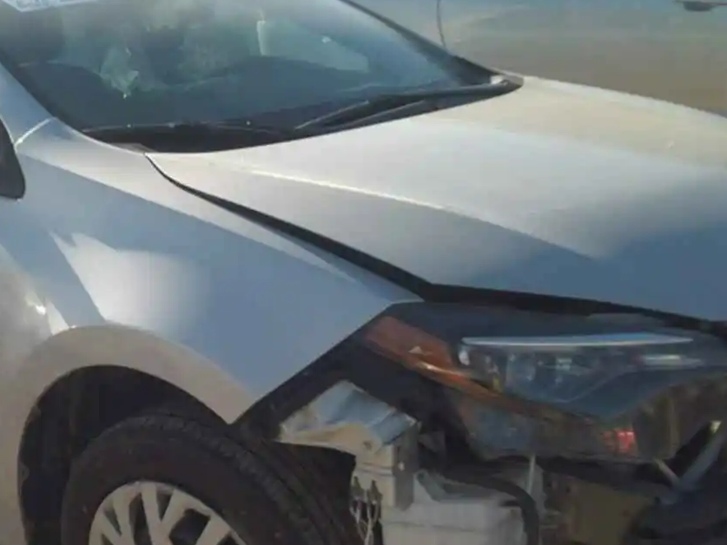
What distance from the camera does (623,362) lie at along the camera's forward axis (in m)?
2.28

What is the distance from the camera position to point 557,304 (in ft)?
7.67

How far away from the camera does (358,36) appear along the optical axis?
370cm

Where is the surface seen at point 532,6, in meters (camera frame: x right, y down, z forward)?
(0.72, -1.15, 6.01)

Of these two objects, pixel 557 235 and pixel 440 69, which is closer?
pixel 557 235

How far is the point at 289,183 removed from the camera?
2.50m

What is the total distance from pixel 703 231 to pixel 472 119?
69 centimetres

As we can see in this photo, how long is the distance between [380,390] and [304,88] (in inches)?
46.6

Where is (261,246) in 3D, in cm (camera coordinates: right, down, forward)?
(-18, -5, 237)

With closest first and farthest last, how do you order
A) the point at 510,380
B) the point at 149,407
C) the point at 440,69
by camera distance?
the point at 510,380, the point at 149,407, the point at 440,69

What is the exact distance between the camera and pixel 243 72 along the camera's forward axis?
127 inches

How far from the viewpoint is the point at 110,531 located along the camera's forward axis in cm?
260

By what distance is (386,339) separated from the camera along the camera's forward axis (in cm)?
226

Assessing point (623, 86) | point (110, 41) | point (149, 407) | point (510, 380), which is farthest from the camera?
point (623, 86)

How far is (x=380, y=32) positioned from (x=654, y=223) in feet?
4.89

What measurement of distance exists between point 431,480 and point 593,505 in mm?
277

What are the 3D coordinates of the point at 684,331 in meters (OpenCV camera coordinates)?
(0.55, 0.10, 2.40)

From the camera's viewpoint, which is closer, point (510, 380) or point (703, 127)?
point (510, 380)

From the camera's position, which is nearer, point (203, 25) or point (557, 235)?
point (557, 235)

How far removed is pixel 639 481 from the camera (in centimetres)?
233

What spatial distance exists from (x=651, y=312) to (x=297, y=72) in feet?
4.19

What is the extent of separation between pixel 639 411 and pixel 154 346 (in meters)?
0.85

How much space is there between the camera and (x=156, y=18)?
3288mm
